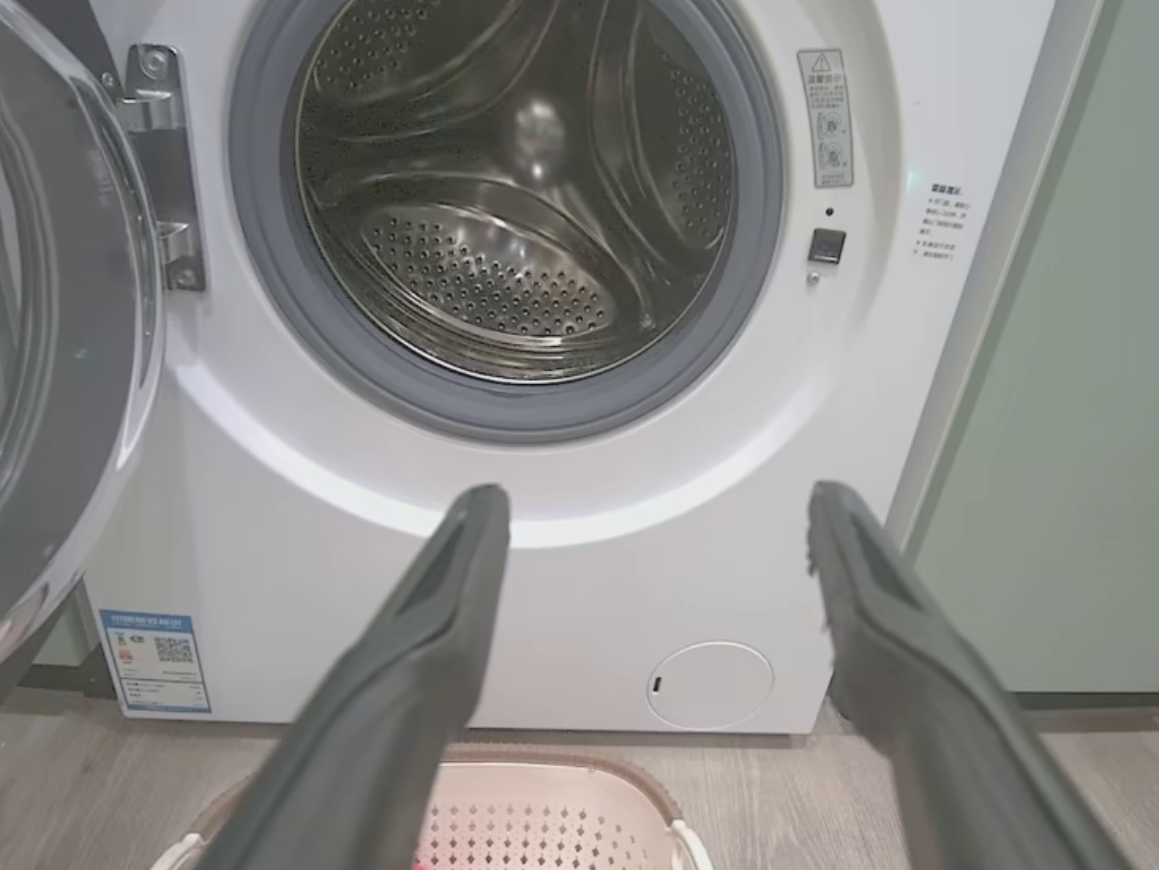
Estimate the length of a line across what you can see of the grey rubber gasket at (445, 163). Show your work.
True span ≈ 32.7 cm
Edges: (231, 163), (782, 163)
Span in pixels = 782 - 231 = 551 px
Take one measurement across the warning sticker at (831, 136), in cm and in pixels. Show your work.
True span ≈ 8.1 cm
Edges: (820, 50), (838, 186)
Span in pixels = √((838 - 820)² + (186 - 50)²) = 137 px
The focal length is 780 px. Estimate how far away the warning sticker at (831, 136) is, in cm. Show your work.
Distance from the camera = focal length · true span / span in pixels = 780 · 8.1 / 137 = 46.1 cm
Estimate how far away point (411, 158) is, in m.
0.473
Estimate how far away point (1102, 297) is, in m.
0.548
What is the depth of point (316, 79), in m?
0.437
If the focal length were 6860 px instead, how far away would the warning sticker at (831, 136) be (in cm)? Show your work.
Distance from the camera = focal length · true span / span in pixels = 6860 · 8.1 / 137 = 405.6 cm
